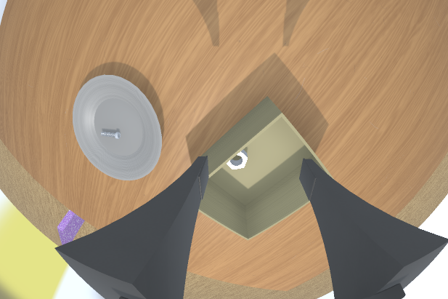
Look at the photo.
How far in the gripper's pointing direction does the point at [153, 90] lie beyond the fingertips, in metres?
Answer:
About 0.110 metres.
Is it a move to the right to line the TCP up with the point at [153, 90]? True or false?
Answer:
False.
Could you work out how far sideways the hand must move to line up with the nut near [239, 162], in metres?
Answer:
Left 0.013 metres.
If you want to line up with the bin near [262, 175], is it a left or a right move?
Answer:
Right.
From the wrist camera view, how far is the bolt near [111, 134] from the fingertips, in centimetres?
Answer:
About 21.6 centimetres.
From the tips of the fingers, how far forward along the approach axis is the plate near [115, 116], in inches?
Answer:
About 4.1 inches.
